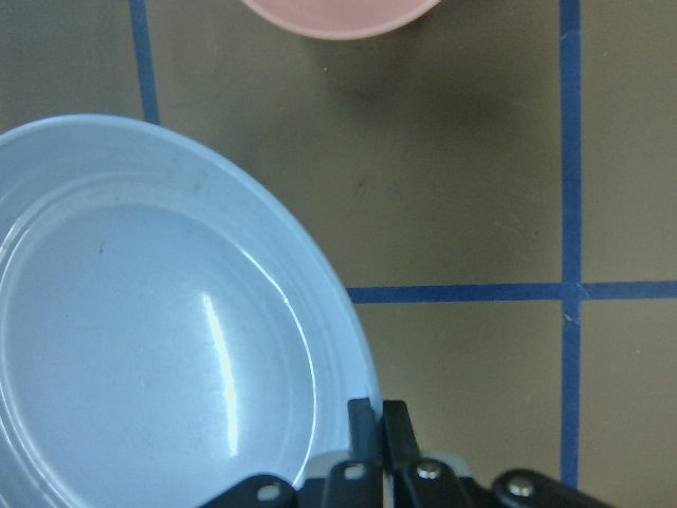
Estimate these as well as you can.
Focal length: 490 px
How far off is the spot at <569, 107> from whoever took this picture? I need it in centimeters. About 25.2 cm.
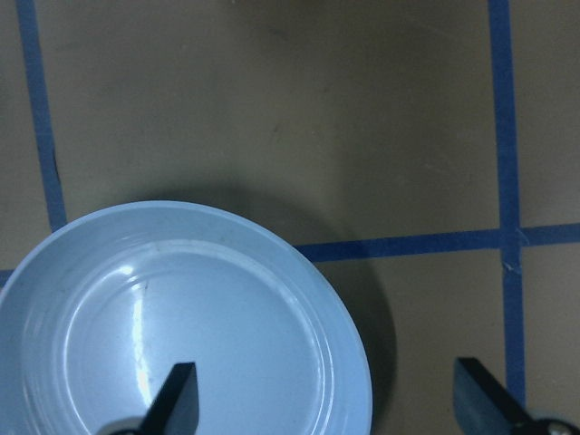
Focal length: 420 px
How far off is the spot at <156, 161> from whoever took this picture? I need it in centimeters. About 22.1 cm.
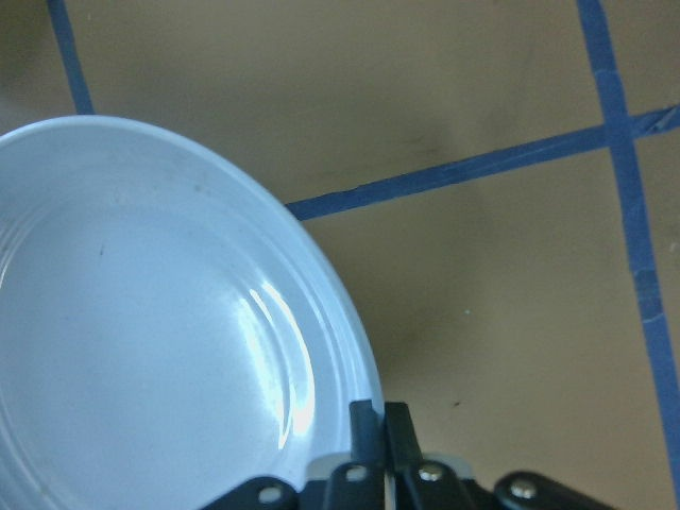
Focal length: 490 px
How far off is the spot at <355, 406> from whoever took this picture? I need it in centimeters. About 15.3 cm.
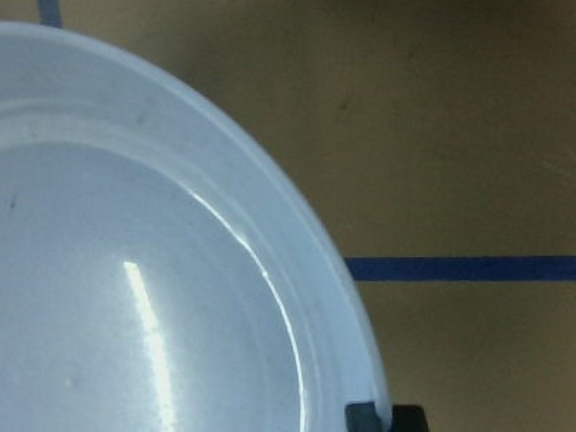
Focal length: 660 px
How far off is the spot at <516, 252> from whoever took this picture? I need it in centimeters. About 24.4 cm.
